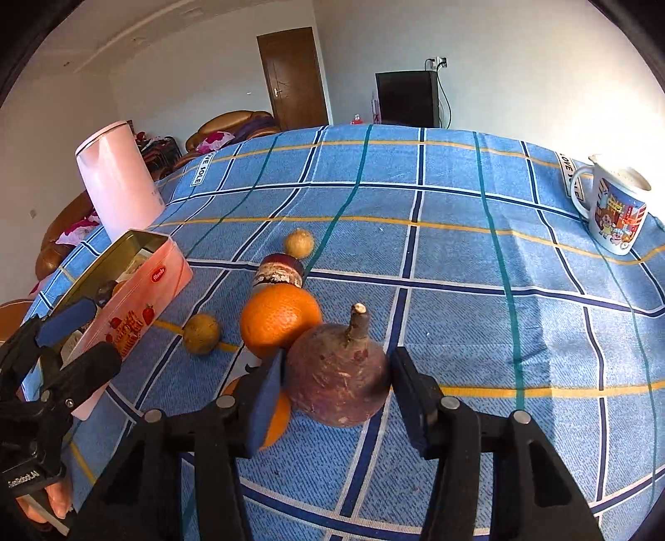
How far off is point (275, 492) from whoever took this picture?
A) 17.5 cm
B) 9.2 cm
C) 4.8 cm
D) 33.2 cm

B

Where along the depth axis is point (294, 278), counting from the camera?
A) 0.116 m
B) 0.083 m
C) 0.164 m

C

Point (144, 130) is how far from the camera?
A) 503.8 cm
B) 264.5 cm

B

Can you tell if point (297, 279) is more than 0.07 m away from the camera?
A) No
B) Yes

B

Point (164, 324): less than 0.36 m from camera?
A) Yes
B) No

A

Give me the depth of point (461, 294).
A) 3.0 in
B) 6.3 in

B

